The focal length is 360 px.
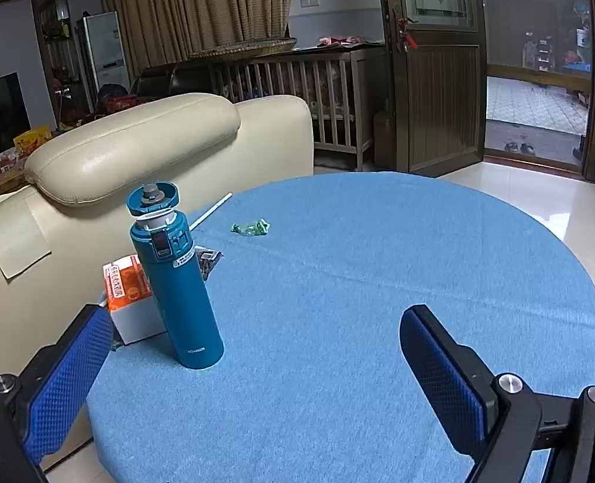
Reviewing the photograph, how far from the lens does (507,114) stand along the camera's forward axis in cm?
246.9

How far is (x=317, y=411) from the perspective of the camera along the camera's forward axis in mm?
366

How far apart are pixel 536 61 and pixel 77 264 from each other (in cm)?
297.5

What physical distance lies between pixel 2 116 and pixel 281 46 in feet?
9.546

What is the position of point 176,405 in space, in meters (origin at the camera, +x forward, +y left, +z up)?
(0.375, 0.136, -0.197)

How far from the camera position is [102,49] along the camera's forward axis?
10.654ft

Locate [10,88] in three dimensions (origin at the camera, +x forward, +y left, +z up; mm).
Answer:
(2570, 2937, 1545)

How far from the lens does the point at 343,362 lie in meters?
0.423

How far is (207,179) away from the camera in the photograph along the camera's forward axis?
0.816m

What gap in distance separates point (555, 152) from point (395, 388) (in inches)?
117.55

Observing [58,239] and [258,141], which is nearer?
[58,239]

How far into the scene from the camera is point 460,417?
0.246 feet

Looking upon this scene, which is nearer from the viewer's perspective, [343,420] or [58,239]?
[343,420]

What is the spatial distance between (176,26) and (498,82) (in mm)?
3094

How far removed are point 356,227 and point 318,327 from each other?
0.265 metres

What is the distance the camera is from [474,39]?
1.918 m

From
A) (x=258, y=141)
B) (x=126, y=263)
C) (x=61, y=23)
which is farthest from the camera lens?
(x=61, y=23)

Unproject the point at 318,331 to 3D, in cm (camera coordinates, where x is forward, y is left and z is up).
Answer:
(47.0, -3.0, -12.1)

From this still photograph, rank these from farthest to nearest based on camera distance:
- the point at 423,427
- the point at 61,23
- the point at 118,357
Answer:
1. the point at 61,23
2. the point at 118,357
3. the point at 423,427

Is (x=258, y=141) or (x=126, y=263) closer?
(x=126, y=263)

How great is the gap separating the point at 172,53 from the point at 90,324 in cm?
395.1

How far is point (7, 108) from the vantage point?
2.603 metres

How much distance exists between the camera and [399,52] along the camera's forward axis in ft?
5.628
